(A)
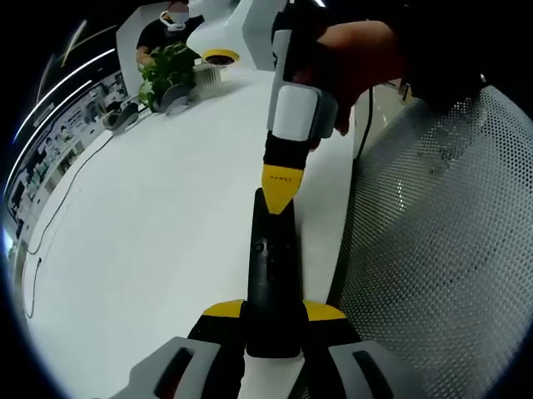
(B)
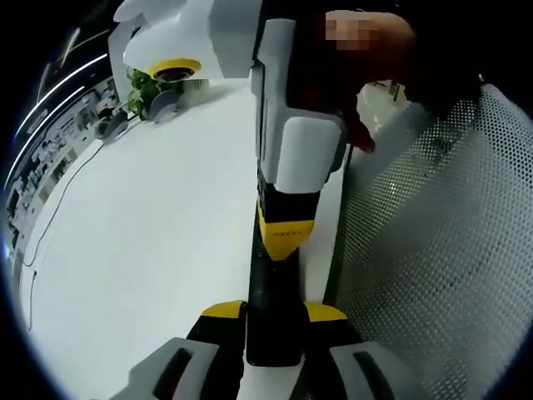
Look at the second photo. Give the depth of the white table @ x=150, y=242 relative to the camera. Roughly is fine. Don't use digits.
One hundred fifty-five millimetres.
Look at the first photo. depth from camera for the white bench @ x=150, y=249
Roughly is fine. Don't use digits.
One hundred fifty millimetres.
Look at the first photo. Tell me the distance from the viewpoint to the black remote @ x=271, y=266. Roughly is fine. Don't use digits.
One hundred eighteen millimetres.
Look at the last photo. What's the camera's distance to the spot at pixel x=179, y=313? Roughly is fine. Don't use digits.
One hundred fifteen millimetres.
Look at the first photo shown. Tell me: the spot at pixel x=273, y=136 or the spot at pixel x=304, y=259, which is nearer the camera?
The spot at pixel x=273, y=136.
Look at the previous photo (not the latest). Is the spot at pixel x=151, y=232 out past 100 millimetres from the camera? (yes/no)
Yes.
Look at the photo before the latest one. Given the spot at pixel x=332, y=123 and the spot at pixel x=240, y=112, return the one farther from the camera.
The spot at pixel x=240, y=112.
